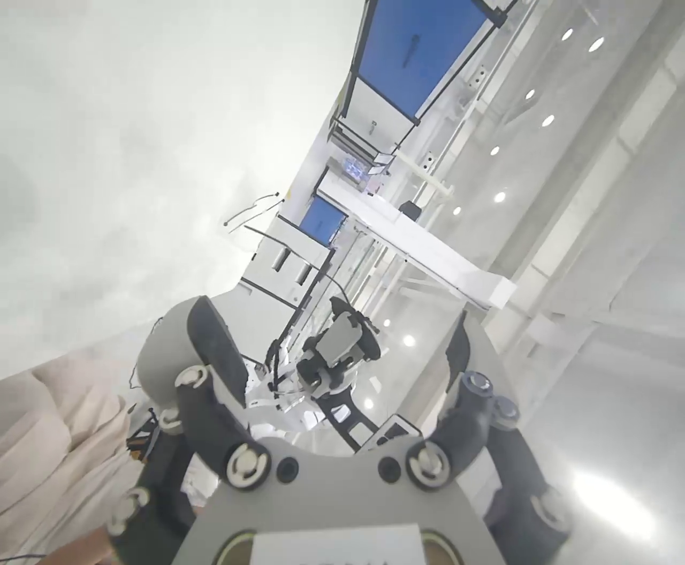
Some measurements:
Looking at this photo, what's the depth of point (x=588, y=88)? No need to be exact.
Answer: 327 cm.
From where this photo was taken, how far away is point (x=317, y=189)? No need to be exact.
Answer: 357 cm.
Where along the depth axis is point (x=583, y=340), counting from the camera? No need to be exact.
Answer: 272 cm.
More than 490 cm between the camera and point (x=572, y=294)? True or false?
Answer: False.
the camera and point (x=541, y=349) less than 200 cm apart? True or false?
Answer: False.
